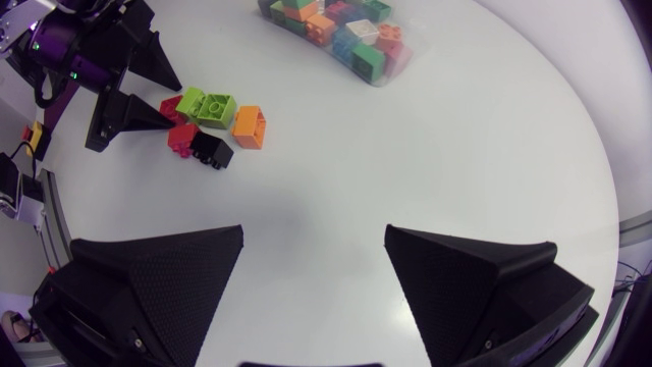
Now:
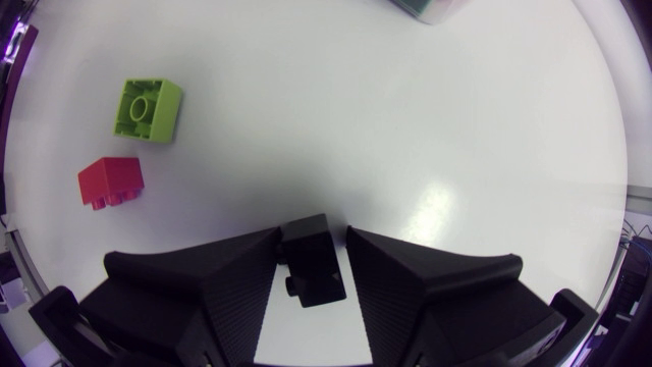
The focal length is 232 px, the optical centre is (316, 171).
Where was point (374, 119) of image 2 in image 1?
[334, 133]
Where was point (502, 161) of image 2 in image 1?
[422, 165]
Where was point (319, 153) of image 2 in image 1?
[303, 145]
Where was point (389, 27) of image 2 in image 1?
[352, 89]
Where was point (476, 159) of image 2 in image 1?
[398, 160]
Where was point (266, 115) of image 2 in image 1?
[281, 125]
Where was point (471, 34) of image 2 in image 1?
[407, 91]
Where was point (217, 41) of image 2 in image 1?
[263, 87]
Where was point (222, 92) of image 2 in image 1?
[262, 112]
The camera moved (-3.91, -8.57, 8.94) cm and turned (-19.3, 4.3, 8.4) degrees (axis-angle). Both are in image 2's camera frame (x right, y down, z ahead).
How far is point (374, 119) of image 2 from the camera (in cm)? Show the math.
Match in image 1: (334, 133)
Lens distortion: small
Corrected for the turn = (334, 133) rotated by (19.3, -4.3, -8.4) degrees = (305, 44)
Disparity in y = 44 - 119 = -75 px
Pixels from centre = 44 - 171 = -127 px
Depth = (focal length × move down - pixels from centre × move ahead) / disparity = (232 × (-8.57) - (-127) × 8.94) / (-75) = (-1988.24 - (-1135.38)) / (-75) = -852.86 / (-75) = 11.4 cm
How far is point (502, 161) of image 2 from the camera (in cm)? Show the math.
Match in image 1: (422, 165)
Lens distortion: too large to triangulate
Estimated depth ≈ 11.6 cm
